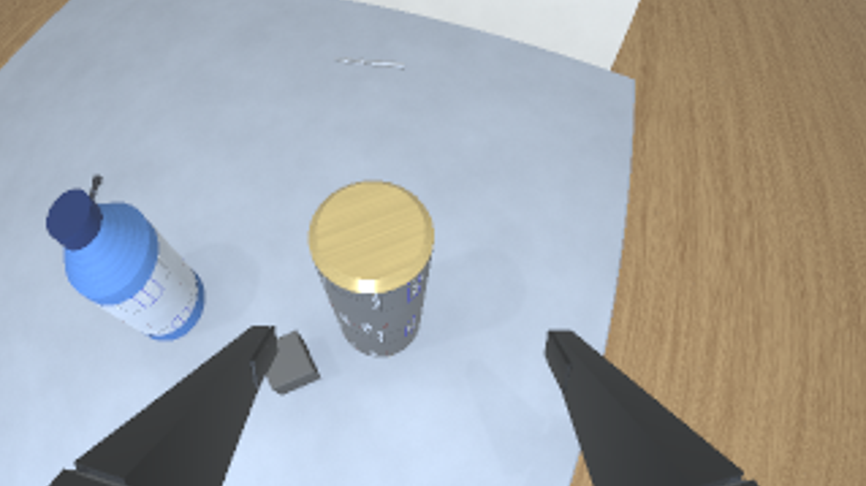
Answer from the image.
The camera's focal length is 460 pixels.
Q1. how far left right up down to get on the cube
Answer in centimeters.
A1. left by 7.1cm; down by 8.0cm

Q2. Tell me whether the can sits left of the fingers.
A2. yes

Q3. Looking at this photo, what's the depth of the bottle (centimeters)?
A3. approx. 21.4cm

